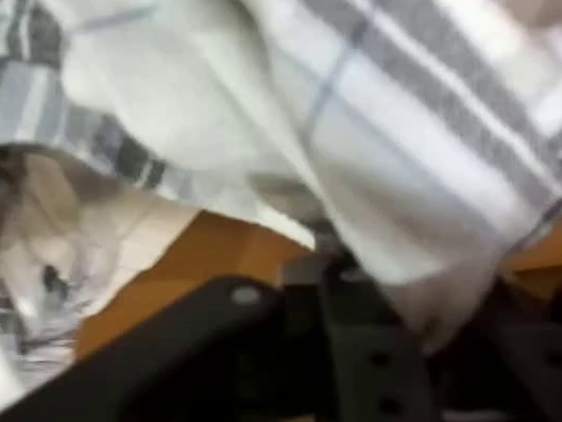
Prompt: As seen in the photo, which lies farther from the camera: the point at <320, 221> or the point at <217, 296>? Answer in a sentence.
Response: My answer is the point at <320, 221>.

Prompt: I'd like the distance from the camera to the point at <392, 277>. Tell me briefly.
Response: Somewhere near 12.4 cm.

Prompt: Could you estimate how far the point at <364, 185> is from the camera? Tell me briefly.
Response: 12.3 cm, roughly.

